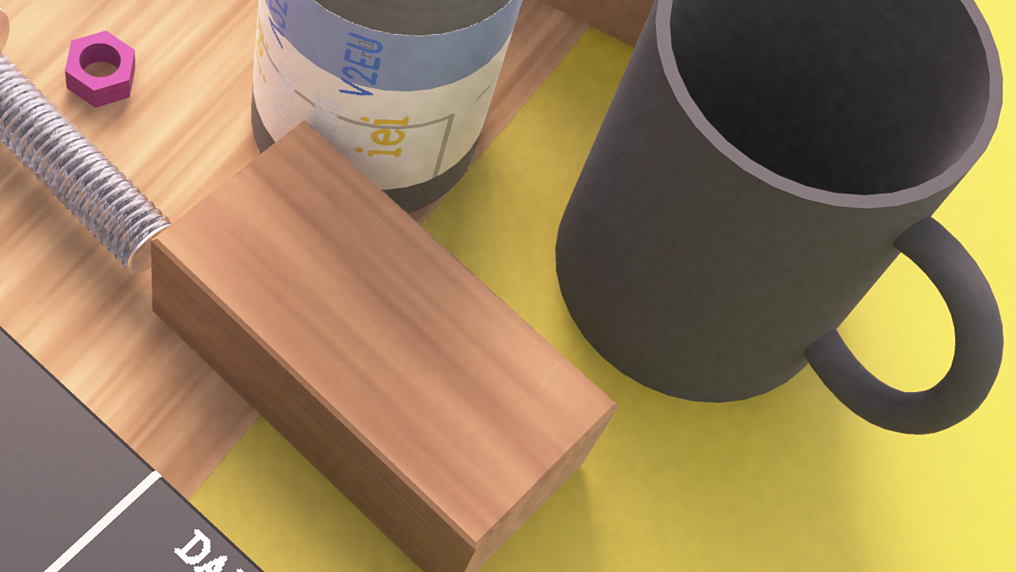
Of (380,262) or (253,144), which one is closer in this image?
(380,262)

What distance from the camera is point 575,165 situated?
1.462 ft

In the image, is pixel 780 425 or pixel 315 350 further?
pixel 780 425

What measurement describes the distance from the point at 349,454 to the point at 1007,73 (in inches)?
9.33

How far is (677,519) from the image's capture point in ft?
1.33

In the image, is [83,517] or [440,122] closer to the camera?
[83,517]

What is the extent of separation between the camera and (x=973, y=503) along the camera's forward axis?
16.61 inches

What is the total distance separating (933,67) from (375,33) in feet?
0.41

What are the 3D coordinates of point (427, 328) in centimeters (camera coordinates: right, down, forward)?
(-1.8, 0.9, 37.3)

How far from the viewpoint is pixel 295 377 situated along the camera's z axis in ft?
1.19

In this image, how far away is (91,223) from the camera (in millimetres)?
395

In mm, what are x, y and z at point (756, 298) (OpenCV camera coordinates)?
(55, 3, 369)

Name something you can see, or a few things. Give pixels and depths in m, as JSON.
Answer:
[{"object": "nut", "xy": [96, 53], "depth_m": 0.429}, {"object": "mug", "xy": [762, 247], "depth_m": 0.350}]

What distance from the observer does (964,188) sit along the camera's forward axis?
46.5 centimetres

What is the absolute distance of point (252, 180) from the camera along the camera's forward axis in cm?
38.2

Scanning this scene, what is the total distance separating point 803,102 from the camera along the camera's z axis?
421 millimetres

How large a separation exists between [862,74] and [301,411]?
155 mm

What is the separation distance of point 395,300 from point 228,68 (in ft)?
0.33
